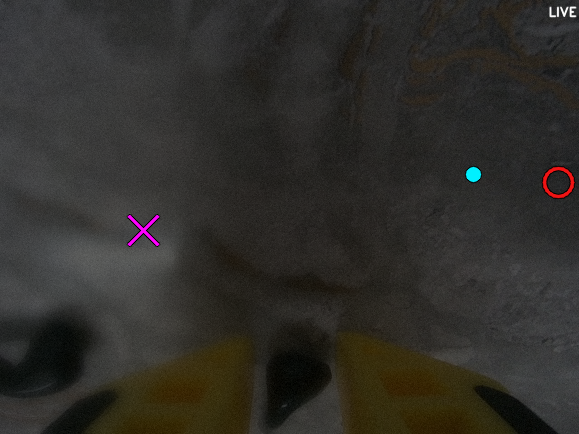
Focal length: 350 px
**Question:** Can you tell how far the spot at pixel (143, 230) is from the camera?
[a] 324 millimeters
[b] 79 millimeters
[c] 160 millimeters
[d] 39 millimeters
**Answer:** [b]

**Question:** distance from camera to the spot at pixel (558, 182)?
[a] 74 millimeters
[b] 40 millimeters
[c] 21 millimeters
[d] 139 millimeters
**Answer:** [a]

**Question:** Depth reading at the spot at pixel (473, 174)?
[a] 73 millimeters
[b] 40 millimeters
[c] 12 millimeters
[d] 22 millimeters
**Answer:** [a]

